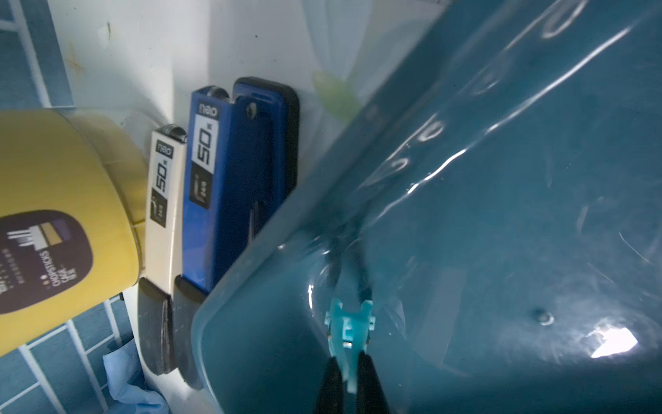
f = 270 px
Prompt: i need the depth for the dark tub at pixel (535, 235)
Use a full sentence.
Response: The picture puts the dark tub at pixel (535, 235) at a depth of 9.1 centimetres.

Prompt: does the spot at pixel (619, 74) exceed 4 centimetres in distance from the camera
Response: yes

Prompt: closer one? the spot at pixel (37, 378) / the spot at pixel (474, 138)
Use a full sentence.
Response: Between the spot at pixel (474, 138) and the spot at pixel (37, 378), the nearer to the camera turns out to be the spot at pixel (474, 138).

